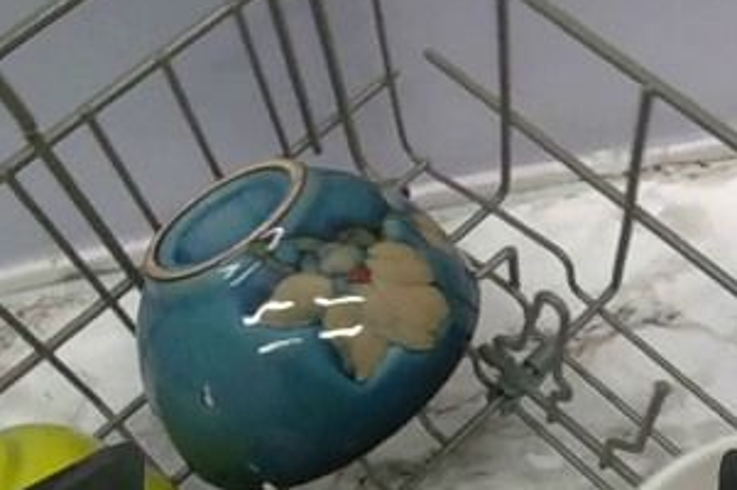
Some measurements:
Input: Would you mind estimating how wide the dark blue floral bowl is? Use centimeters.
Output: That'd be about 10.9 cm.
